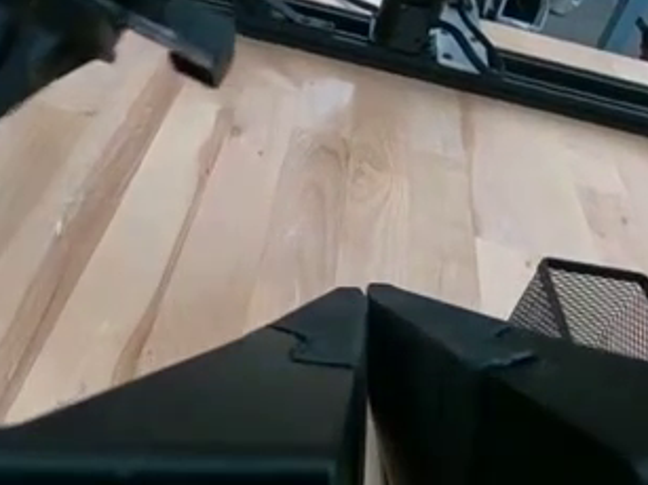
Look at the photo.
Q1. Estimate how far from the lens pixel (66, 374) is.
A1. Approximately 329 millimetres

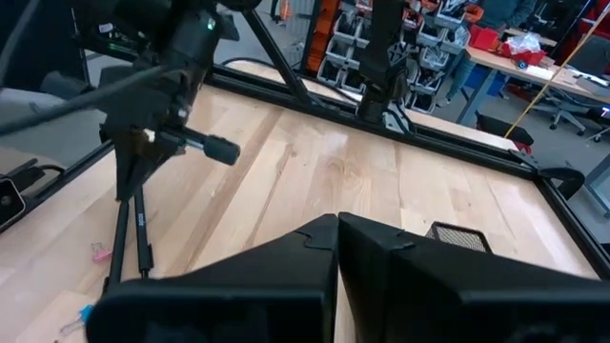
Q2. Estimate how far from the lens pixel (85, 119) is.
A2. Approximately 1725 millimetres

